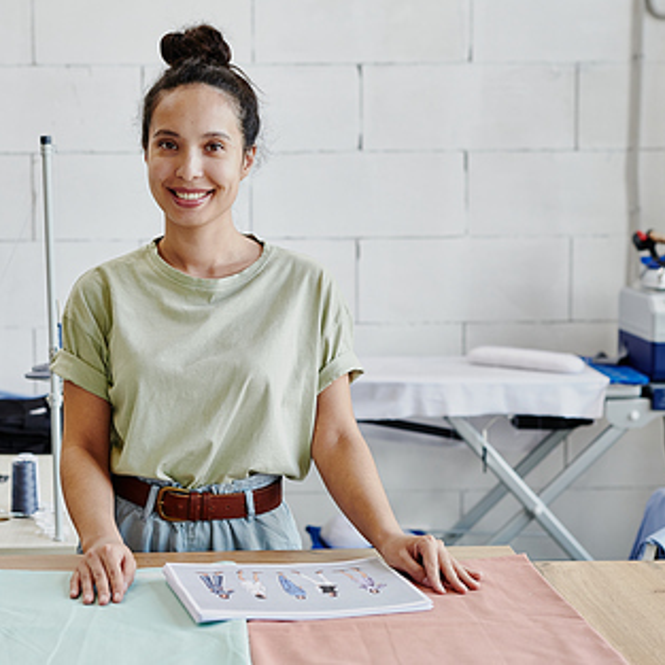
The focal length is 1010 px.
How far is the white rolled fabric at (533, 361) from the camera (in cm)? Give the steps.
Edge pixels: (467, 353), (587, 365)
Actual span ≈ 34.9 cm
Apparent span = √((587 - 467)² + (365 - 353)²) = 121 px
Depth = focal length · actual span / apparent span = 1010 · 34.9 / 121 = 291.3 cm
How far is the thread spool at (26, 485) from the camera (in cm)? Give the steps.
Edge pixels: (25, 454), (25, 517)
Actual span ≈ 12.9 cm
Apparent span = 517 - 454 = 63 px
Depth = focal length · actual span / apparent span = 1010 · 12.9 / 63 = 206.8 cm
